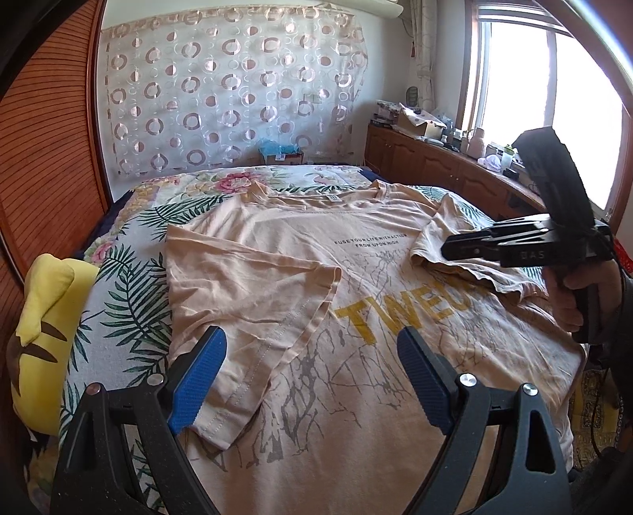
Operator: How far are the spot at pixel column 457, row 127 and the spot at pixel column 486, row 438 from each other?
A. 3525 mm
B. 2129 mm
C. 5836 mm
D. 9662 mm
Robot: B
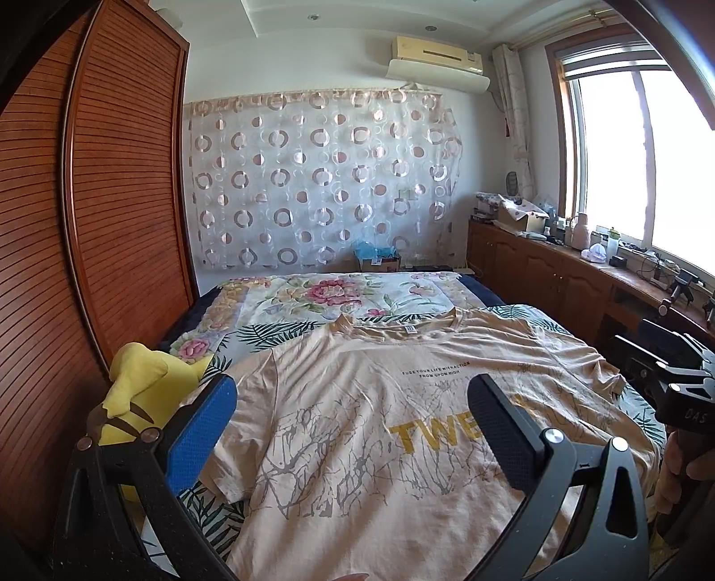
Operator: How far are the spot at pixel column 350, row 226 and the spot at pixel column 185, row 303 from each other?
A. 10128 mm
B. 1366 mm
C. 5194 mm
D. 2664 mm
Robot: B
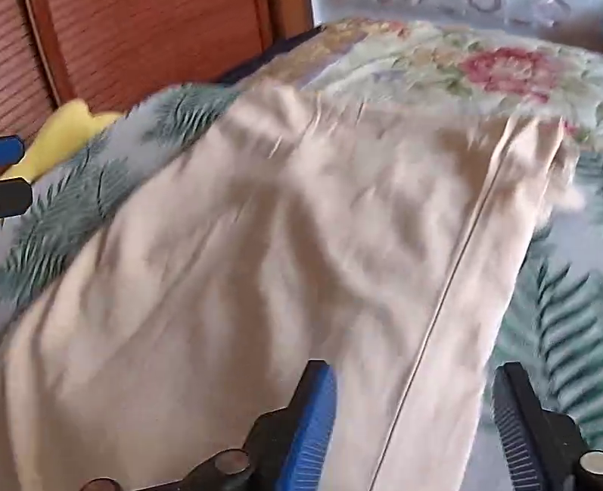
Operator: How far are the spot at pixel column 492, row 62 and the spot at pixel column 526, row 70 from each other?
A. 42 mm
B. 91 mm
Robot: B
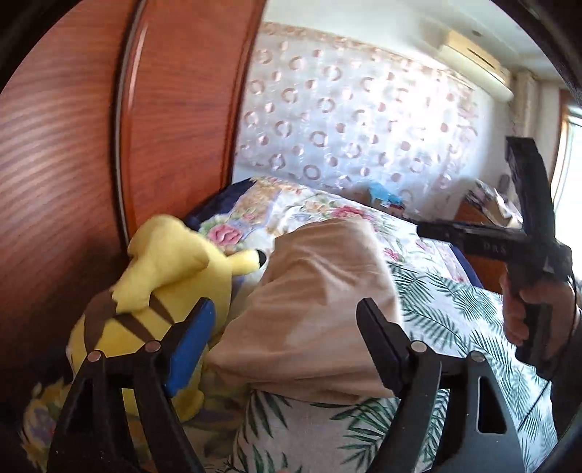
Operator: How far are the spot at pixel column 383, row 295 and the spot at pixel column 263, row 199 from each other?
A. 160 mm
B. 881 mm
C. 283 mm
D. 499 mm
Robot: B
